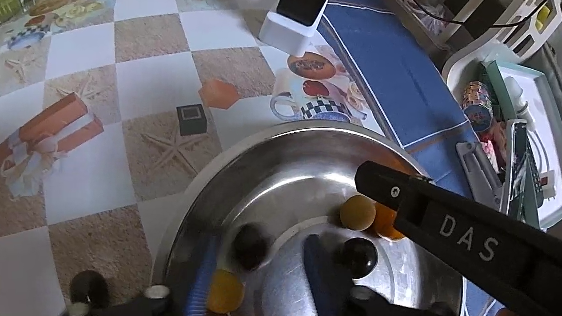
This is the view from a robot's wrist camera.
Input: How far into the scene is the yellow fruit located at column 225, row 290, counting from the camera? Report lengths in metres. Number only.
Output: 0.14
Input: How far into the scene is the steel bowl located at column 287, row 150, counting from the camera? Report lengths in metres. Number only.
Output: 0.18
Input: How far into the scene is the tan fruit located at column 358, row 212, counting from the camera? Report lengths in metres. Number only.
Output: 0.18
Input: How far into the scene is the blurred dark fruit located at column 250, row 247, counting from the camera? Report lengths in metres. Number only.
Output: 0.17
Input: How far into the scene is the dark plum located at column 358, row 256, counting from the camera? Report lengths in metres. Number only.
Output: 0.16
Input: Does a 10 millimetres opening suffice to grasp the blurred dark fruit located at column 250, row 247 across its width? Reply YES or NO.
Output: NO
